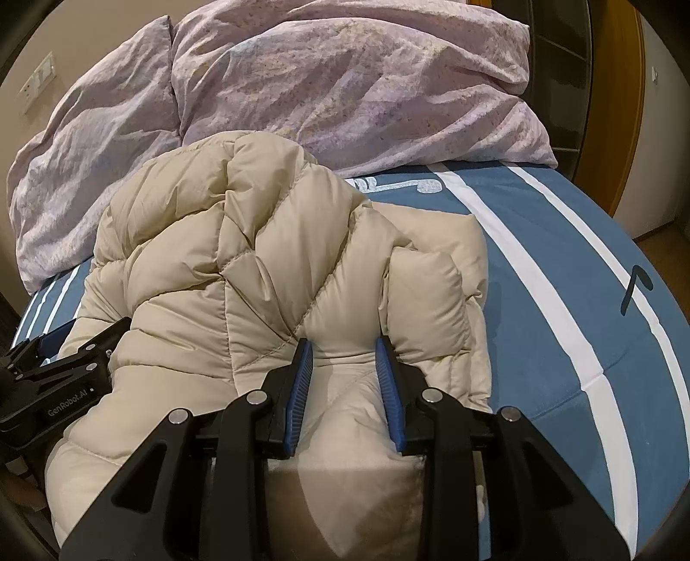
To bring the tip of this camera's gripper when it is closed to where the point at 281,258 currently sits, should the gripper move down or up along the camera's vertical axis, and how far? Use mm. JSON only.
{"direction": "up", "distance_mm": 46}

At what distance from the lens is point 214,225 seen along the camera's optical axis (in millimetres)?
108

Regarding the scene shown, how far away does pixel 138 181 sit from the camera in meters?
0.123

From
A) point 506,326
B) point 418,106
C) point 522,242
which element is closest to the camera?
point 506,326

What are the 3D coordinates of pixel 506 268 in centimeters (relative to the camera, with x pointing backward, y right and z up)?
(-18.5, 13.1, 1.1)

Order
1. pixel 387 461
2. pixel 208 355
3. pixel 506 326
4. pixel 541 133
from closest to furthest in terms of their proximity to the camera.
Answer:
pixel 387 461
pixel 208 355
pixel 506 326
pixel 541 133

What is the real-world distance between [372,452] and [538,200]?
0.325m

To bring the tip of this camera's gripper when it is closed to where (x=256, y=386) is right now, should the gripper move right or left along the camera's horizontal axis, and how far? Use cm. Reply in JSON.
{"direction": "left", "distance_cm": 3.7}

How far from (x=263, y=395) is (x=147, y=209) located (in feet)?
0.396

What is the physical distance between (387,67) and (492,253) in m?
0.232

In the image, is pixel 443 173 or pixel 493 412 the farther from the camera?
pixel 443 173

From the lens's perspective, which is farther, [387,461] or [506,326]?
[506,326]

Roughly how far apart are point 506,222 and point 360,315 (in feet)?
0.672

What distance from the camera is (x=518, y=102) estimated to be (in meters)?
0.269

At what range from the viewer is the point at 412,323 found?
0.099m

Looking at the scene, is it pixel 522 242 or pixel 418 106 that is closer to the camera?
pixel 522 242

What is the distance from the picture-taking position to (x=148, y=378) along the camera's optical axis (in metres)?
0.081

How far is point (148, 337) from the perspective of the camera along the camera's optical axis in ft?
0.310

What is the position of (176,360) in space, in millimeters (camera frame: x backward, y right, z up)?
(-91, -70, -33)

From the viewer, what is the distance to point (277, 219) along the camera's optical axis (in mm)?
111

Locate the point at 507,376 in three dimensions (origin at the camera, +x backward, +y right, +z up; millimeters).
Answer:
(-129, 98, -57)

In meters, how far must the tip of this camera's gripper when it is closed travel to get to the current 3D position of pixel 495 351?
0.094

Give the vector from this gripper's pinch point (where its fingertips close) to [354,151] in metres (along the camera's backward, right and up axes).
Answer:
(-0.161, 0.011, 0.193)

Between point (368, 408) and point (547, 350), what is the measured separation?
13.3cm

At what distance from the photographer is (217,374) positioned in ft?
0.315

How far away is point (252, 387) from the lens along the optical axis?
97 mm

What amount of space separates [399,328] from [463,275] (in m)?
0.041
